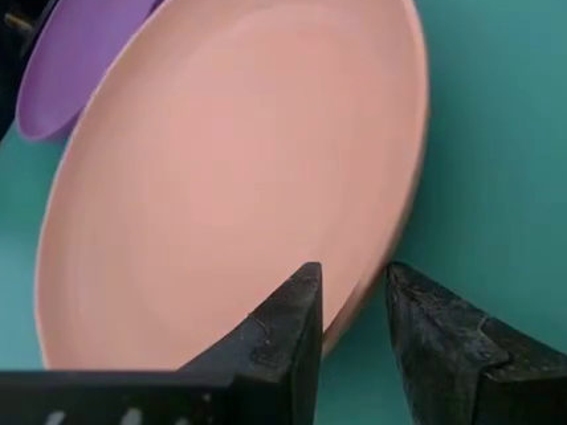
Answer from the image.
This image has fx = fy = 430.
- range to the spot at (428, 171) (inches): 5.1
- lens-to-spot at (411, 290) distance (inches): 3.4
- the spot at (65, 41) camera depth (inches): 14.8
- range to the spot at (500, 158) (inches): 4.5
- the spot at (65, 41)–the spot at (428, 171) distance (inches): 14.2
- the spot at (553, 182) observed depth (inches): 4.0
